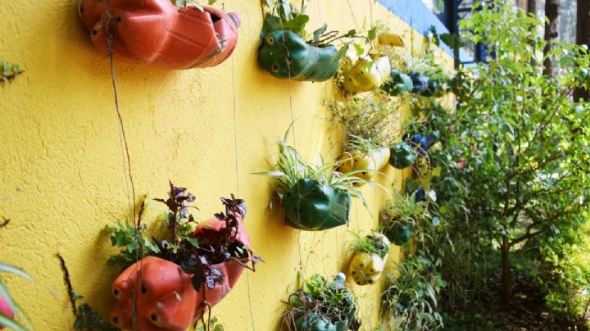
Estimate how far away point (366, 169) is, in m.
3.146
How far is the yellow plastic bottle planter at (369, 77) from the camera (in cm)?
311.9
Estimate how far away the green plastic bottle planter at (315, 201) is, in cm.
234.8
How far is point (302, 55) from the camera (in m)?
2.262
